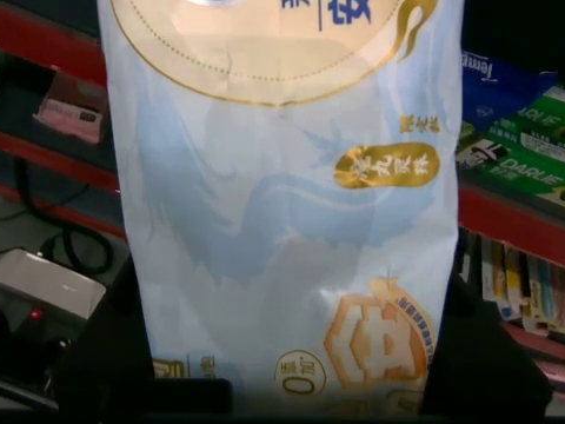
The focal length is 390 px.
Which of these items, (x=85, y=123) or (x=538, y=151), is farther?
(x=85, y=123)

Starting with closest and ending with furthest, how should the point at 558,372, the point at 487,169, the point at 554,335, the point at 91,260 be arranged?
the point at 487,169
the point at 558,372
the point at 554,335
the point at 91,260

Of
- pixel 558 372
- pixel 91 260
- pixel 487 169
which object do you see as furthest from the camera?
pixel 91 260

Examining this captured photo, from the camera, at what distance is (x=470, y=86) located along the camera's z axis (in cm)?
27.7

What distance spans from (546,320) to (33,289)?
1.111 meters

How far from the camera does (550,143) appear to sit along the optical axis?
0.347 metres

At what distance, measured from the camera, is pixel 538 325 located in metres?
0.802

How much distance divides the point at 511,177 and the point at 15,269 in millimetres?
1019

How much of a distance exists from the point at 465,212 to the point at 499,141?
7.9 cm

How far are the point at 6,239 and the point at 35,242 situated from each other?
3.43 inches

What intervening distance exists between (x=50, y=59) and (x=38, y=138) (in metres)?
0.417

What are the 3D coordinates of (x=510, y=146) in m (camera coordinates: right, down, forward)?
(0.185, -0.054, 0.338)

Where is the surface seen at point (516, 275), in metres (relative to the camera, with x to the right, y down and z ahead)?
(0.448, 0.122, 0.797)

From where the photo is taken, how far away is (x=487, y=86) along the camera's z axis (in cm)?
26.9

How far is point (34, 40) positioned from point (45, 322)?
80.5 cm

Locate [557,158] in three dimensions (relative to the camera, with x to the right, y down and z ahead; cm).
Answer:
(22.5, -4.4, 34.4)

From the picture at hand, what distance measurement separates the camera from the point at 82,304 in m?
0.923

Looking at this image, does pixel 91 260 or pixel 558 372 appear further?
pixel 91 260

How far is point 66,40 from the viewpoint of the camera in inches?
12.43

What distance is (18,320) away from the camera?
886 mm

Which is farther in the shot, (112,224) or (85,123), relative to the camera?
(112,224)

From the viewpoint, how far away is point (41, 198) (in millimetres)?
1033

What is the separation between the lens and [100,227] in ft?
3.599
